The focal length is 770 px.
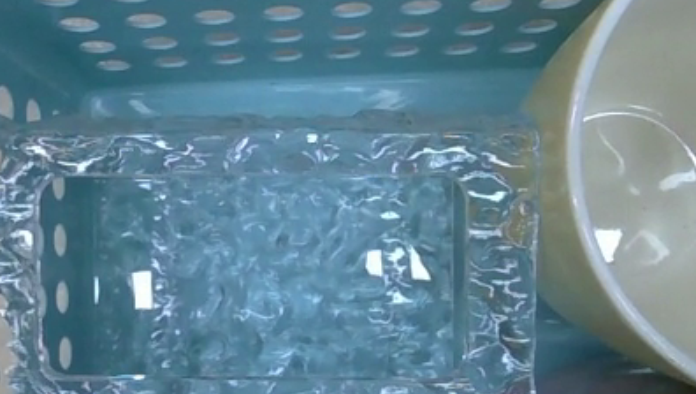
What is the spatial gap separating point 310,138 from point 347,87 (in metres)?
0.09

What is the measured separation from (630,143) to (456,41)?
0.07 meters

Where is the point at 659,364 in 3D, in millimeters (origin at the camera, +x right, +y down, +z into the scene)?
(49, 27, 124)

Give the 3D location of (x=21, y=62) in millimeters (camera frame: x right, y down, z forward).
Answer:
(-73, -30, 167)

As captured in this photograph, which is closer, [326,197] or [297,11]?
[326,197]

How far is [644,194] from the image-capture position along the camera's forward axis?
0.23 meters

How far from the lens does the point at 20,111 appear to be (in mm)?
171

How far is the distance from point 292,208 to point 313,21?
0.06 metres

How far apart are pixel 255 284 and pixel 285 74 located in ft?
0.30

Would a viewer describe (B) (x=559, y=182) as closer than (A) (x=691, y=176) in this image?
Yes

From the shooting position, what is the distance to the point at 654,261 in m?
0.22

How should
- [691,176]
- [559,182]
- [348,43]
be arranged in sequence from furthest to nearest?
[691,176] → [348,43] → [559,182]

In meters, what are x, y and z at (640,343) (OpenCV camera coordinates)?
(0.045, 0.023, 0.121)

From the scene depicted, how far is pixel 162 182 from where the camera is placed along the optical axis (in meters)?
0.13

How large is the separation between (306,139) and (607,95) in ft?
0.40

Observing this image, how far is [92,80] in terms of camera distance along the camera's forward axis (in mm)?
203

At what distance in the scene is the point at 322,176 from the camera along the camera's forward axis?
0.14 meters

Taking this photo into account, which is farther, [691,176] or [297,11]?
[691,176]

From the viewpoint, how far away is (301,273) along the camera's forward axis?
0.446 feet

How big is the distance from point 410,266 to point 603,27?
4.8 centimetres

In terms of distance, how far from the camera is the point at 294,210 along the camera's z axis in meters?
0.14

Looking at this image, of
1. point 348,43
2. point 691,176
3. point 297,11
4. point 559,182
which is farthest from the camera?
point 691,176

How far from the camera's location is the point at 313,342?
5.29 inches
